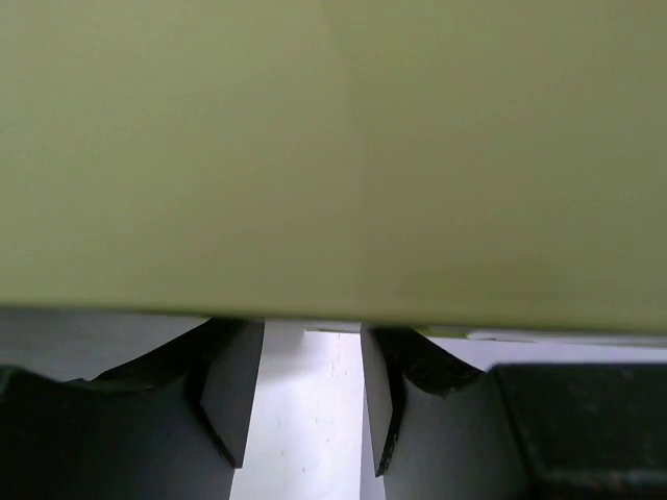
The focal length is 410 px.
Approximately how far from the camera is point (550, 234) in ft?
0.19

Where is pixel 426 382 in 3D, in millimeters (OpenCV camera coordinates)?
(17, 22, 68)

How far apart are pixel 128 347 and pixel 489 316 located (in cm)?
13.5

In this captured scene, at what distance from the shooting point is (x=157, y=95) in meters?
0.08

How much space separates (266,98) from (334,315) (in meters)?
0.04

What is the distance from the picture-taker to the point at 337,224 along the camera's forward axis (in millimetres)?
63

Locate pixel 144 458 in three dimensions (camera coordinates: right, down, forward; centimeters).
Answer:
(-2.8, 3.2, 6.3)

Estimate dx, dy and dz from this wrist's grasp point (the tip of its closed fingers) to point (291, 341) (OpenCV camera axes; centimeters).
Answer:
(-2.1, 5.0, 16.3)

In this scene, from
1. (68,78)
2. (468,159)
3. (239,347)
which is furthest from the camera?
(239,347)

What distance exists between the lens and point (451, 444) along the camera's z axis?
0.06 metres

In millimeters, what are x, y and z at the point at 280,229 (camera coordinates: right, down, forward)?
(-7, -4, 65)

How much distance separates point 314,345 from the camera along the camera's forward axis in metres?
0.37

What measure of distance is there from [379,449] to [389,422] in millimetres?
22

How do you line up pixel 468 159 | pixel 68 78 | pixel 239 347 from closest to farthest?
1. pixel 468 159
2. pixel 68 78
3. pixel 239 347

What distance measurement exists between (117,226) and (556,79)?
7.5 cm

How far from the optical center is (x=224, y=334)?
0.335ft

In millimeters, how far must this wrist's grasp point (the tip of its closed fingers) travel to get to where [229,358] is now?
48

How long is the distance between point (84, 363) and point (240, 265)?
97 mm

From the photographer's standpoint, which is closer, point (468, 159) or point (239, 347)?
point (468, 159)

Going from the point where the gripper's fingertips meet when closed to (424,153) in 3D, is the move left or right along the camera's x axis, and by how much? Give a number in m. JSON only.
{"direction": "right", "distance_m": 0.020}

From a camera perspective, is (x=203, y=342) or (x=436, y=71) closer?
(x=436, y=71)

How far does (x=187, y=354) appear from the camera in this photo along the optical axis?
86 mm

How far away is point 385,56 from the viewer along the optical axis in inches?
2.57

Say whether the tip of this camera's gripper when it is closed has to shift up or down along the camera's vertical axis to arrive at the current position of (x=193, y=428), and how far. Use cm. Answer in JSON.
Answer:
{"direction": "down", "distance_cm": 1.7}

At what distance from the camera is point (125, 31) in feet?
0.26

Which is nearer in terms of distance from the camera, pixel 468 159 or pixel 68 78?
pixel 468 159
